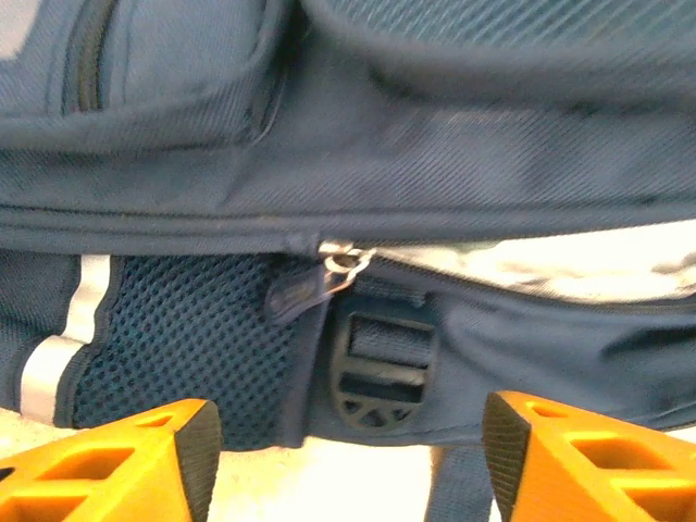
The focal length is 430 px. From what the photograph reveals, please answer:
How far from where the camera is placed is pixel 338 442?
16.6 cm

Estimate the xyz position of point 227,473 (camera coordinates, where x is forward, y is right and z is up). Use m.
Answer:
(0.163, -0.045, -0.083)

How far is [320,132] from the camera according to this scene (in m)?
0.112

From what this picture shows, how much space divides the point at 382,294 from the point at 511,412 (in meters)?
0.066

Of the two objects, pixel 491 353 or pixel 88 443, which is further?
pixel 491 353

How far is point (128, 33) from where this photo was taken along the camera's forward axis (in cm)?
10.8

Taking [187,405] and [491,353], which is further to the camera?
[491,353]

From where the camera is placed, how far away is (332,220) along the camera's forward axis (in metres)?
0.116

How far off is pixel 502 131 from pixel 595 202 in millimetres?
30

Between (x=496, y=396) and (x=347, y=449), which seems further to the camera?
(x=347, y=449)

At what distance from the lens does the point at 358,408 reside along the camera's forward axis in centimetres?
13.9

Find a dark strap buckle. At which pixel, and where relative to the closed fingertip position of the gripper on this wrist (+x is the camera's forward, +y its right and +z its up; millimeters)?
[381,364], offset (43, 11, 0)

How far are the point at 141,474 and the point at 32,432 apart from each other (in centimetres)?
13.9

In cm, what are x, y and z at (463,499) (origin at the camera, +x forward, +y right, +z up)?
(16.1, 4.6, -9.3)

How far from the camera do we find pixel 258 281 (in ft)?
0.474

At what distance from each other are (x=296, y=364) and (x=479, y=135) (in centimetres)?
9.2

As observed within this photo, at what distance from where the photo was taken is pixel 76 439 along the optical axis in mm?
72

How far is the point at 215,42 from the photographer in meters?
0.105

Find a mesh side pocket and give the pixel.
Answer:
(196, 348)
